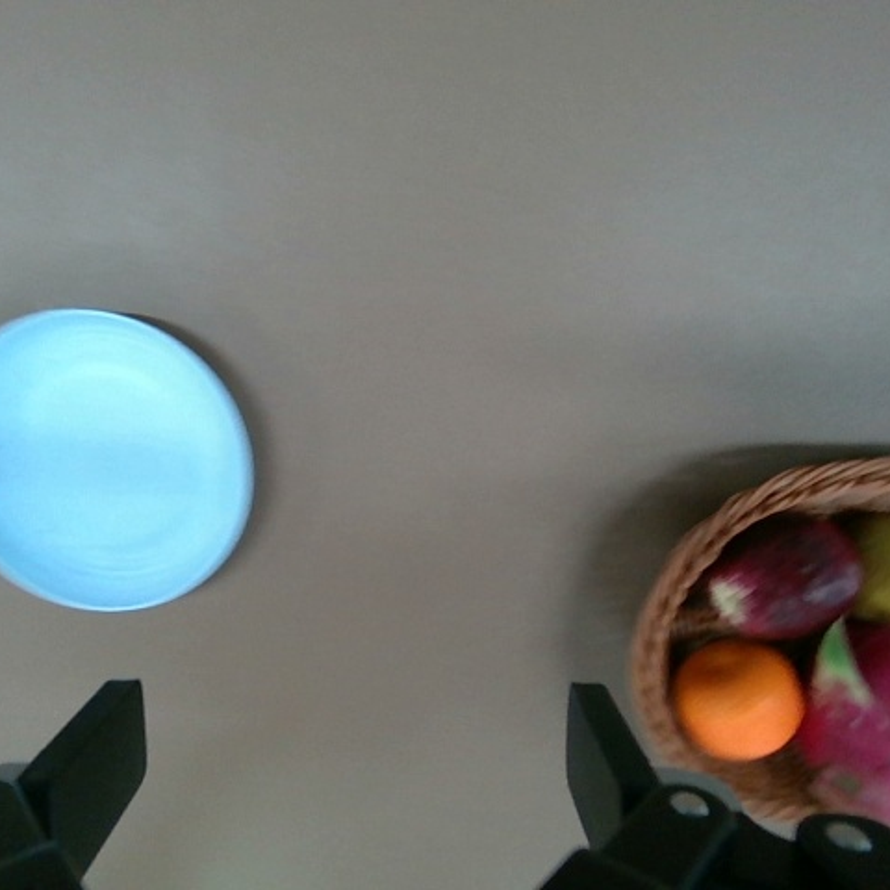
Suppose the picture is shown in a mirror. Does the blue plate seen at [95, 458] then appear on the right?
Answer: yes
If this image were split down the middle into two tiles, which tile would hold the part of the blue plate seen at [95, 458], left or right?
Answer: left
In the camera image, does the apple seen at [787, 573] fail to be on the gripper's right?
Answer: no
